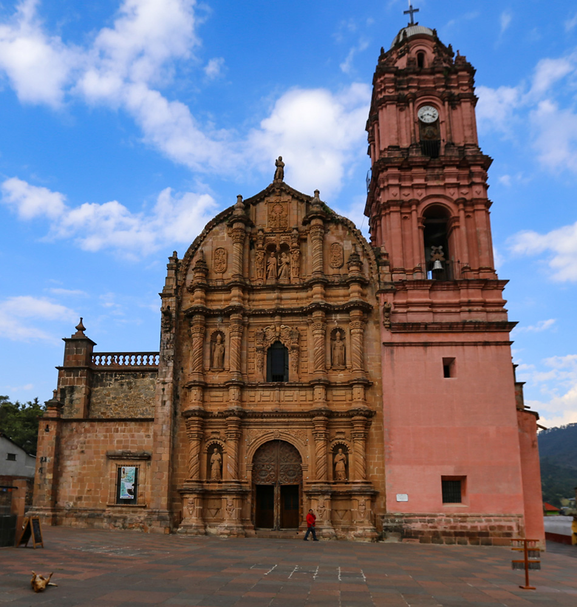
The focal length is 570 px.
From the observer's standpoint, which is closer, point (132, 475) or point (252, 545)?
point (252, 545)

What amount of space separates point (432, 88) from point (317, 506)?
20.0 meters

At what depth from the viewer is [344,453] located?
23.2m

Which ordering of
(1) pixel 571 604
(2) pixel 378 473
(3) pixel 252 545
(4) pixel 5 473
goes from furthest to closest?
1. (4) pixel 5 473
2. (2) pixel 378 473
3. (3) pixel 252 545
4. (1) pixel 571 604

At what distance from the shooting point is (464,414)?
2264 cm

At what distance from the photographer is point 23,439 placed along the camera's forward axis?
1756 inches

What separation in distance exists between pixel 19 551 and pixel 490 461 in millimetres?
16403

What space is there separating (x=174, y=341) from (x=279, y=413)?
18.6 feet

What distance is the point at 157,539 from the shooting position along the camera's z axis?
66.1 ft

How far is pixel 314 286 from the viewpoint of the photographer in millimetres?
25047

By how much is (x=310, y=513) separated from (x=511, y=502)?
301 inches

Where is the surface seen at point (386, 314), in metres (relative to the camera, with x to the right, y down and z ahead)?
(4.11, 0.47, 24.08)

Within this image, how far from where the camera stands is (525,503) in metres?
22.5

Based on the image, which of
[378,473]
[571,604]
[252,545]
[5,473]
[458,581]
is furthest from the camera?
[5,473]

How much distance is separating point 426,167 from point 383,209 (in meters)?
2.82

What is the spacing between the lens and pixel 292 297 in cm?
2562

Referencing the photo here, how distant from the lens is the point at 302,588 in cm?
1138

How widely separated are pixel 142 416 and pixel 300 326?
7.96 meters

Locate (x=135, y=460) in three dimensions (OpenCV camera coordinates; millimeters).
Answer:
(-6381, 6558, 23984)

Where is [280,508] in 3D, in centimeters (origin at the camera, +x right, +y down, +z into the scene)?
(-33, 823, 2306)

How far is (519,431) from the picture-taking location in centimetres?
2334

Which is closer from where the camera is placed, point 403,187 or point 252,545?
point 252,545

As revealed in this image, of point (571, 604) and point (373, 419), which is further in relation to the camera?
point (373, 419)
